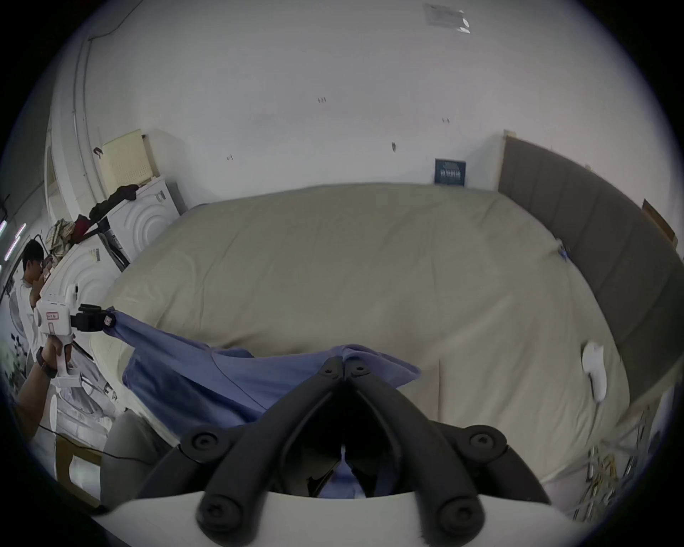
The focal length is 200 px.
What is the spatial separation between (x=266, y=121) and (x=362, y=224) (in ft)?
2.865

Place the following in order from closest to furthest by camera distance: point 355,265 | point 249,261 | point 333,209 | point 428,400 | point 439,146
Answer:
point 428,400 → point 355,265 → point 249,261 → point 333,209 → point 439,146

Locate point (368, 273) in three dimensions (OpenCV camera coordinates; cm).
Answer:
(6.1, 0.0, 45.9)

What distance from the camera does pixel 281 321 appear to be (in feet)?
1.272

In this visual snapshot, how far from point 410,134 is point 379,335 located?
0.986 m

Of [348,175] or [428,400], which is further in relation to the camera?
[348,175]

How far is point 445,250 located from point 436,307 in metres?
0.193

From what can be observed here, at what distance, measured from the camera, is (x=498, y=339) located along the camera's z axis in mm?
287

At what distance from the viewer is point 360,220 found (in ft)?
2.112

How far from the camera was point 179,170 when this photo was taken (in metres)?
1.090

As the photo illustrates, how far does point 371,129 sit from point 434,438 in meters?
1.123

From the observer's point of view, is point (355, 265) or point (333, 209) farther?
point (333, 209)

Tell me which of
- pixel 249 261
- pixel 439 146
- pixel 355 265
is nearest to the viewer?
pixel 355 265

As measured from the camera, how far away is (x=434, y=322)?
1.123 feet

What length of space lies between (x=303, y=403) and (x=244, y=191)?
1404 mm

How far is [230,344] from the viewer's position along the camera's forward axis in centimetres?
35.6

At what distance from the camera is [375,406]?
2.56 inches

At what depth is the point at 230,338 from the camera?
36.6 cm

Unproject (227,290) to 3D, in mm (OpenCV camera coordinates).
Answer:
(-299, 43, 473)

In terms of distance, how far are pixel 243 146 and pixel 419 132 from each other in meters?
1.000

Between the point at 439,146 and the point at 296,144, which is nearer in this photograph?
the point at 439,146

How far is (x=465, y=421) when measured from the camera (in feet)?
0.683

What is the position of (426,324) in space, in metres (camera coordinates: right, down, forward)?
(0.154, 0.093, 0.341)
